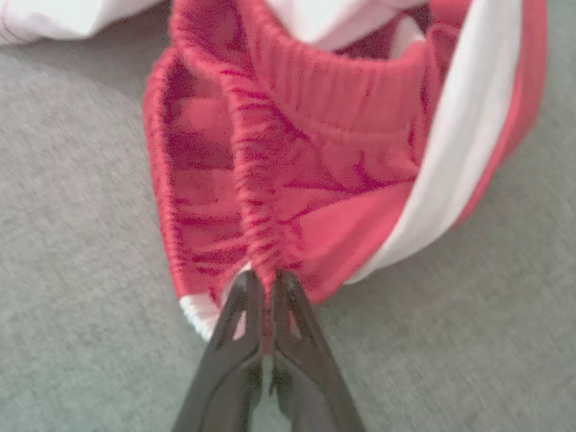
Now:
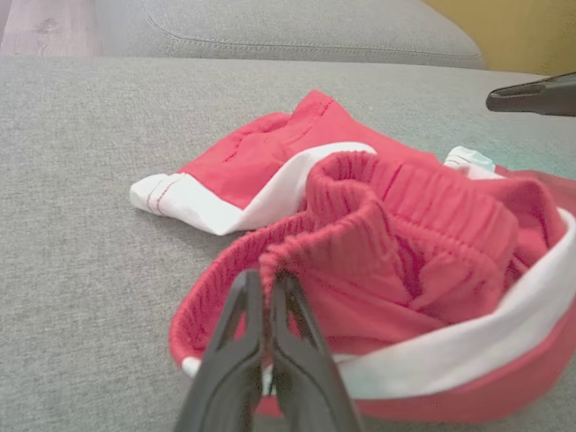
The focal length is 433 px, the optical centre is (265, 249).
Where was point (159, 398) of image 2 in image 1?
[56, 226]
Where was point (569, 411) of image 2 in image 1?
[521, 141]
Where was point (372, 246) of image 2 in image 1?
moved
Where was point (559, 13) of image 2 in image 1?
out of view
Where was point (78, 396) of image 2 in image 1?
out of view
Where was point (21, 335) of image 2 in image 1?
out of view
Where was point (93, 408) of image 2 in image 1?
out of view
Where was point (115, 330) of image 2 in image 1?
out of view
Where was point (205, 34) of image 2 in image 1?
out of view
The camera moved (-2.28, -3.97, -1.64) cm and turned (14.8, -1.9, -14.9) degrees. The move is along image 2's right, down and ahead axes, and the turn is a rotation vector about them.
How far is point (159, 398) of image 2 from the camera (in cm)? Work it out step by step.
In image 1: (56, 226)
Lens distortion: small
With the camera's turn undone = (56, 226) rotated by (-14.8, 1.9, 14.9) degrees = (71, 286)
Disparity in y = 286 - 398 = -112 px
Pixels from centre = 286 - 249 = 37 px
Depth = (focal length * move down - pixels from centre * move ahead) / disparity = (433 * (-3.97) - 37 * (-1.64)) / (-112) = (-1719.01 - (-60.68)) / (-112) = -1658.33 / (-112) = 14.8 cm
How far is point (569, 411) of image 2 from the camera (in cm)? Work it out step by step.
In image 1: (521, 141)
Lens distortion: too large to triangulate
Estimated depth ≈ 17.4 cm
